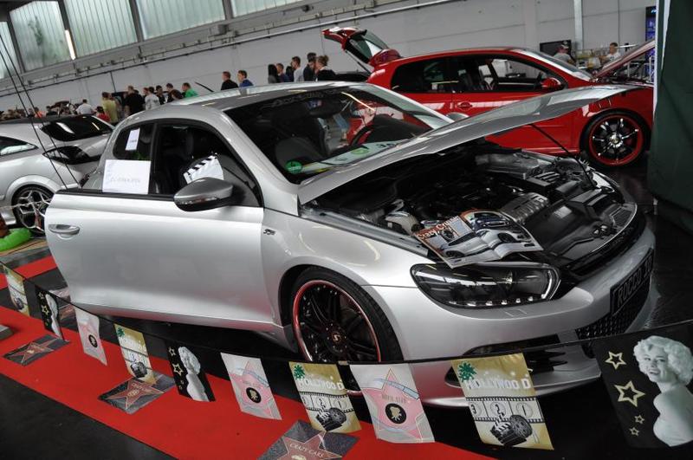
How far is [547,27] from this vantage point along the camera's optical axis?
1381 centimetres

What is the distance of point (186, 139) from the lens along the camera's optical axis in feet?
10.4

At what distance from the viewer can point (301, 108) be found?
3123 mm

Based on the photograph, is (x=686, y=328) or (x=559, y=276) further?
(x=559, y=276)

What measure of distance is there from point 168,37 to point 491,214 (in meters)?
22.6

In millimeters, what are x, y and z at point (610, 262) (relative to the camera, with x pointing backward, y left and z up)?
(-2277, -1033, -125)

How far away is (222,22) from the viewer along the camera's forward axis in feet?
66.2

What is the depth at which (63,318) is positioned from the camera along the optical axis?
4.10 metres

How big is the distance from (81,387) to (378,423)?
192 cm

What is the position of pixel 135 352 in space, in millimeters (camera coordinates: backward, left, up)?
(-2580, 935, -542)

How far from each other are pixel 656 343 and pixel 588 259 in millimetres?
790

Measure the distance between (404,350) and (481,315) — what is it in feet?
1.05

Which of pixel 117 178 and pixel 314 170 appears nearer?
pixel 314 170

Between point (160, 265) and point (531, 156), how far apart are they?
2.10 metres

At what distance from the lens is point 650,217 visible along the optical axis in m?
4.54

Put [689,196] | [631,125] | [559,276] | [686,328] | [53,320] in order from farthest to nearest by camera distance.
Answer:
[631,125]
[689,196]
[53,320]
[559,276]
[686,328]

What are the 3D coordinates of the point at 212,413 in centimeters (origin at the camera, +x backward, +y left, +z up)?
(-267, 62, -84)

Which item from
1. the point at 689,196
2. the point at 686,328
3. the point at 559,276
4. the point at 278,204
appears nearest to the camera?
the point at 686,328

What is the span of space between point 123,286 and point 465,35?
13.6 m

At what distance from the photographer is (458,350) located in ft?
6.76

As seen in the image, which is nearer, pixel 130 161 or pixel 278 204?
pixel 278 204

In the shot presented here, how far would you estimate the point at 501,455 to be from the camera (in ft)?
6.92

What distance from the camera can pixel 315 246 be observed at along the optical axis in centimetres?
237
